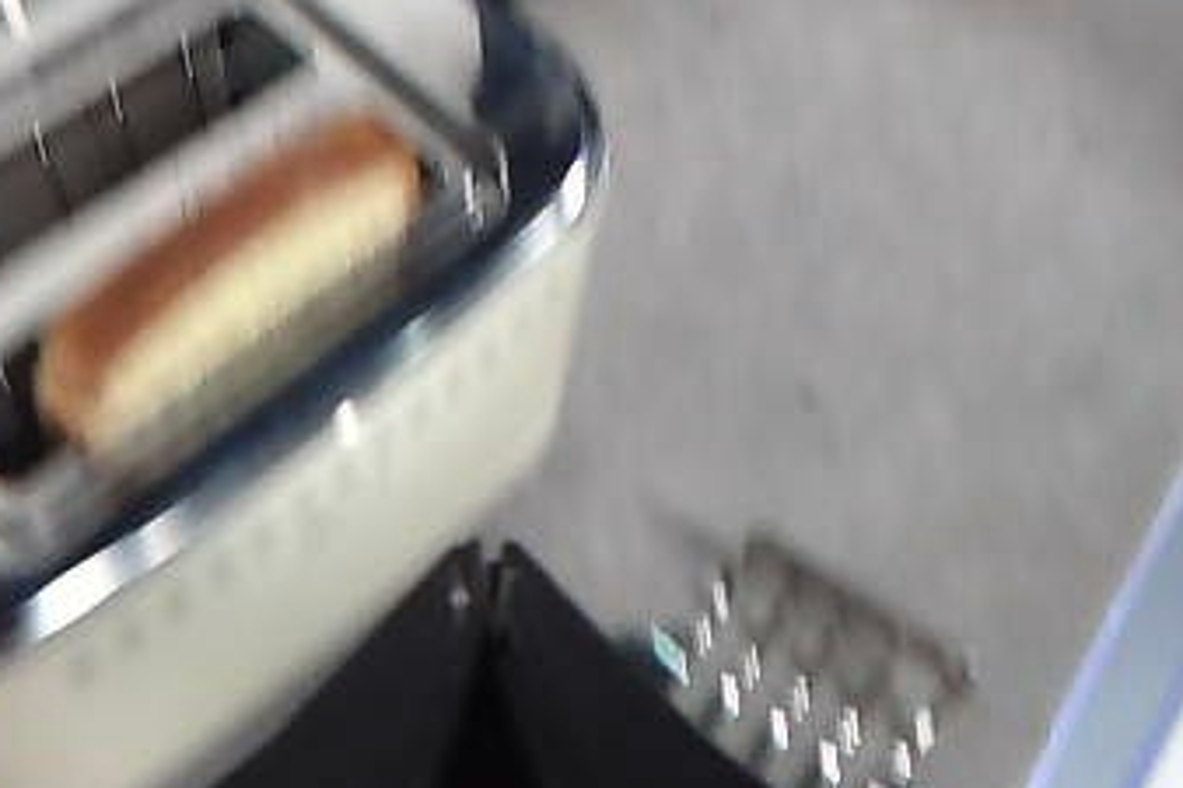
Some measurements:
- In a horizontally flipped print of this photo, which half, left or right, should you tell a friend to check for the toaster?
(A) right (B) left
- A
- Of the right or left border of the picture, which does the toaster sit nearer to?
(A) left (B) right
- A
